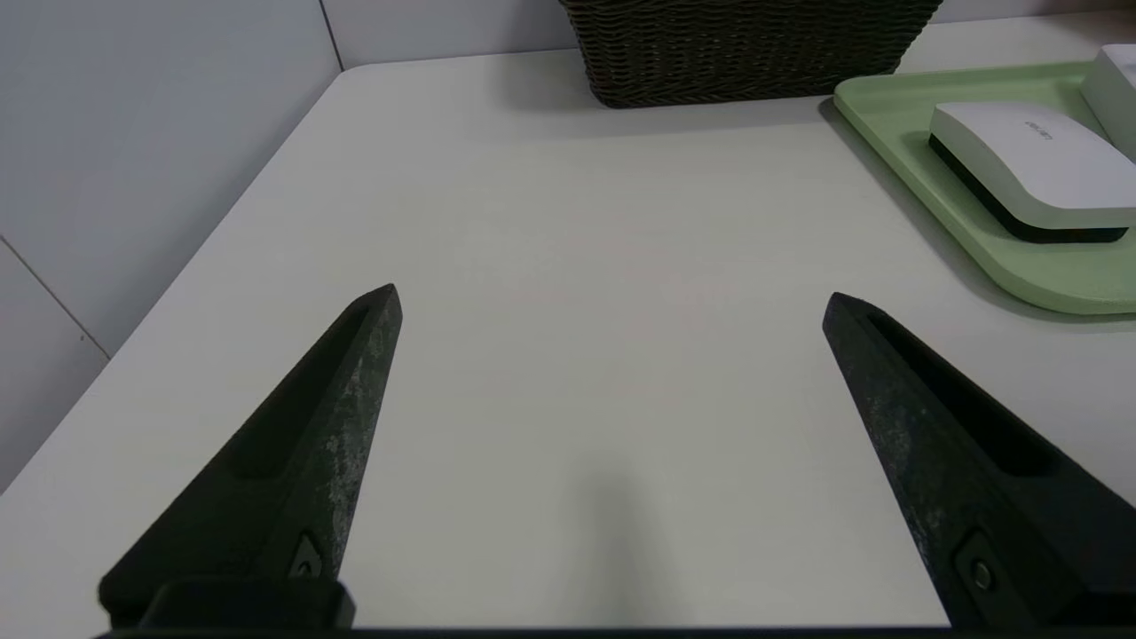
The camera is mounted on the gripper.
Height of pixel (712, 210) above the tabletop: 0 cm
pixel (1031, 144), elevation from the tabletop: 3 cm
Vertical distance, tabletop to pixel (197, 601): 13 cm
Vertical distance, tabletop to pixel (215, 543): 12 cm
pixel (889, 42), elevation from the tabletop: 4 cm
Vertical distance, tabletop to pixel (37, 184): 7 cm
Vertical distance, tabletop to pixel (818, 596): 0 cm
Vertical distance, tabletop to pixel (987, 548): 11 cm
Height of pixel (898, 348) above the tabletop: 11 cm
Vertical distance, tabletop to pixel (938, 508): 10 cm
